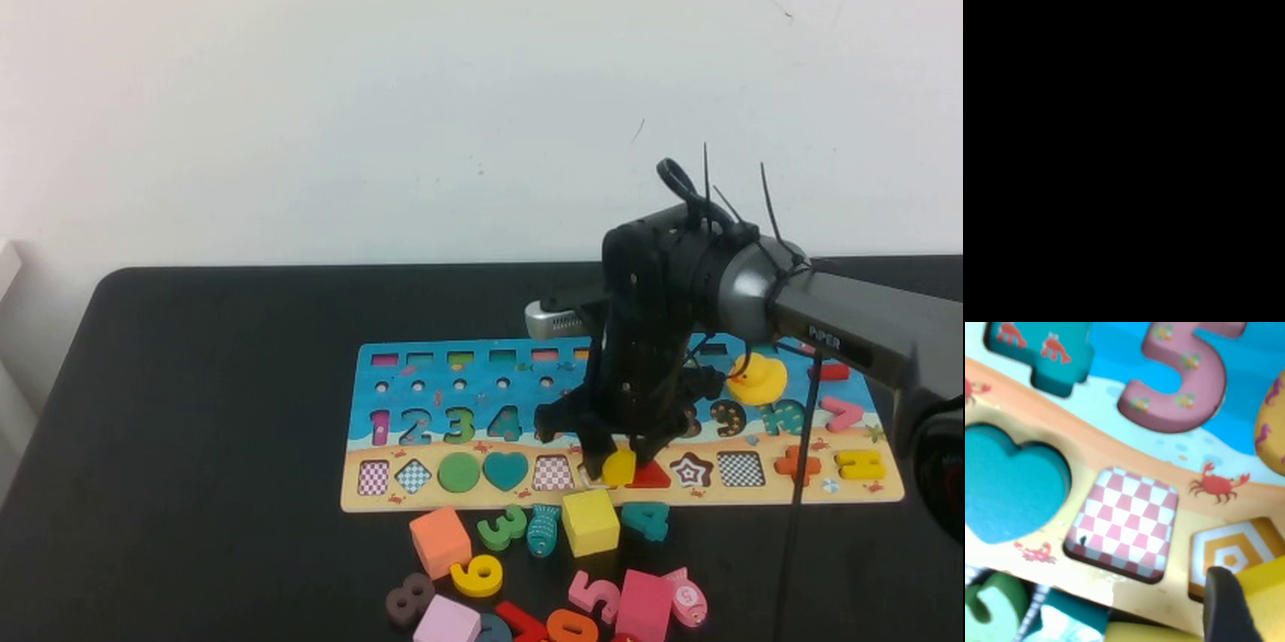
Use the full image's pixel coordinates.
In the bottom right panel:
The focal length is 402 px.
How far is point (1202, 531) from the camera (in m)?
0.113
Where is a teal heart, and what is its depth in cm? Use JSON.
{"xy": [1001, 483], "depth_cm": 10.0}
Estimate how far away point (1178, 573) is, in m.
0.119
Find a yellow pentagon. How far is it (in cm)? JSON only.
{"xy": [1283, 595], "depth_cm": 9.6}
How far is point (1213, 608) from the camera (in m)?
0.088
